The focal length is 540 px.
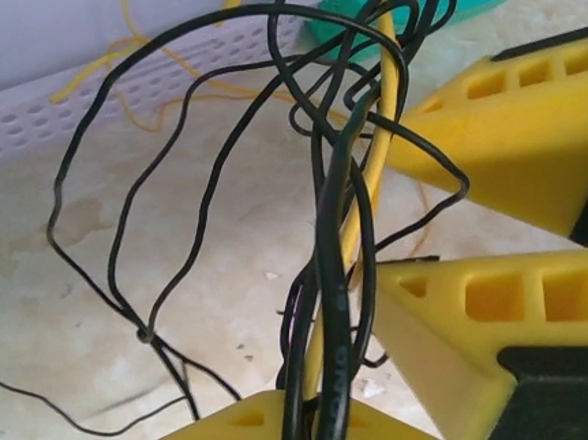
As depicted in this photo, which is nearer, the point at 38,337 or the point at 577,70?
the point at 577,70

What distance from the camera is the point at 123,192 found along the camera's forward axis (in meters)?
0.353

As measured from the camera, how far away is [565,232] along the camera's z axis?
0.516 ft

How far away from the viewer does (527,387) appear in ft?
0.268

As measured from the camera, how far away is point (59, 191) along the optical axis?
34.1 cm

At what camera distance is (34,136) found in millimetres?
326

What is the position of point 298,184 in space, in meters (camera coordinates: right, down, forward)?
(0.003, -0.025, 0.387)

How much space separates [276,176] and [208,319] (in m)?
0.113

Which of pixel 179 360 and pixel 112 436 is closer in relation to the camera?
pixel 112 436

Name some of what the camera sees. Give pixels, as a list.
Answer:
- cables (333, 168)

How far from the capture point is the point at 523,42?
1.635 feet

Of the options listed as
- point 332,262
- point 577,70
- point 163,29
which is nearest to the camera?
point 332,262

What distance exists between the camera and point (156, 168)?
36.5cm

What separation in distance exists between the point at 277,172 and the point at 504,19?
0.286 m

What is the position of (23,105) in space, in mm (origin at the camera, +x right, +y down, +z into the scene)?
(-143, -61, 284)

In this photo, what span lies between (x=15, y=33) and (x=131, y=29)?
0.257ft

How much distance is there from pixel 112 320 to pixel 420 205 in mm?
233

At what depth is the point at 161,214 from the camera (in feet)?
1.162
